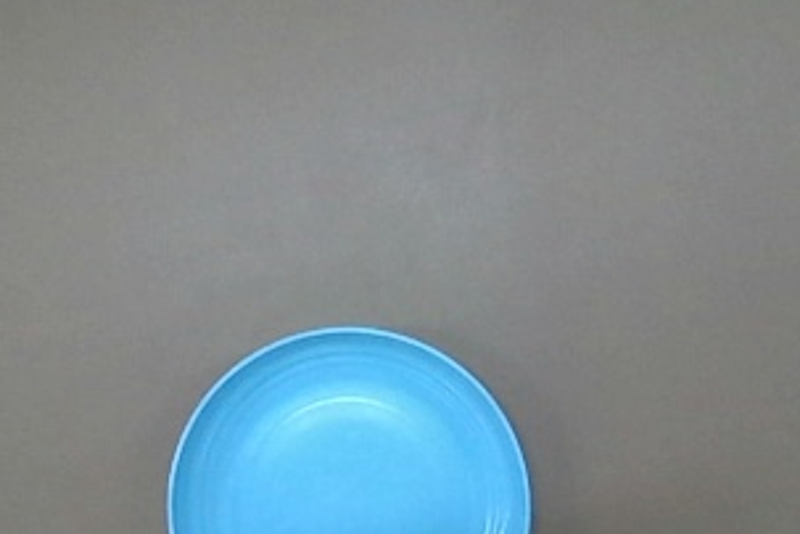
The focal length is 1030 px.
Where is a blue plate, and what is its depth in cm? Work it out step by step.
Location: (347, 485)
Edges: (170, 507), (529, 507)
Apparent span = 529 - 170 = 359 px
Real span ≈ 19.6 cm
Distance = focal length · real span / apparent span = 1030 · 19.6 / 359 = 56.2 cm
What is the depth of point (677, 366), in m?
0.569
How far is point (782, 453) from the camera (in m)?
0.567
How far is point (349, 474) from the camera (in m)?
0.572
